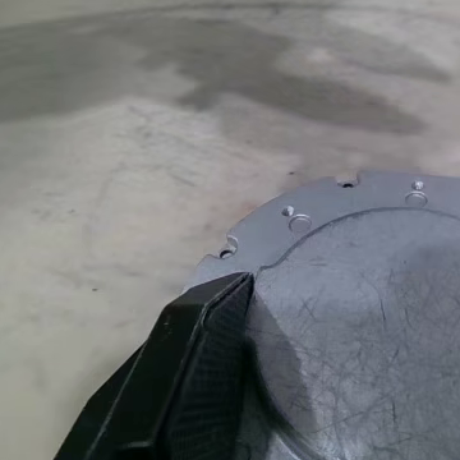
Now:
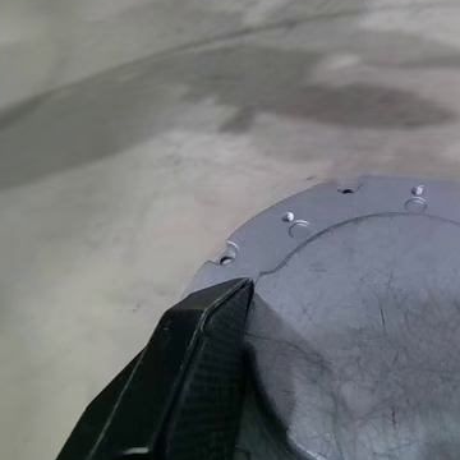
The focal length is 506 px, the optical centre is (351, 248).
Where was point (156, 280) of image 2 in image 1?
[119, 261]
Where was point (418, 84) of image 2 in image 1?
[405, 93]
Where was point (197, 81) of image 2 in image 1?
[172, 51]
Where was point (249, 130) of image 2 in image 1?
[229, 113]
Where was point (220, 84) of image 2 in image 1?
[198, 59]
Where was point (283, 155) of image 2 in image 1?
[264, 144]
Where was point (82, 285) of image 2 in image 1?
[30, 258]
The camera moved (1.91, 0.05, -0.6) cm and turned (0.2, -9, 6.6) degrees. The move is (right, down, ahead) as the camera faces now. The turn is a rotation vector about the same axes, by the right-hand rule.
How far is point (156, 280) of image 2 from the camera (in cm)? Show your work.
Match in image 1: (119, 261)
Lens distortion: small
Corrected for the turn = (119, 261) rotated by (-0.2, 9, -6.6) degrees = (212, 283)
Shift in x = 212 - 156 = 56 px
Pixels from centre = 212 - 351 = -139 px
Depth = (focal length × move right - pixels from centre × move ahead) / shift = (506 × 1.91 - (-139) × (-0.6)) / 56 = (966.46 - 83.4) / 56 = 883.06 / 56 = 15.8 cm
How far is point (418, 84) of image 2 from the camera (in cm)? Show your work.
Match in image 1: (405, 93)
Lens distortion: small
Corrected for the turn = (405, 93) rotated by (-0.2, 9, -6.6) degrees = (468, 81)
Shift in x = 468 - 418 = 50 px
Pixels from centre = 468 - 351 = 117 px
Depth = (focal length × move right - pixels from centre × move ahead) / shift = (506 × 1.91 - 117 × (-0.6)) / 50 = (966.46 - (-70.2)) / 50 = 1036.66 / 50 = 20.7 cm
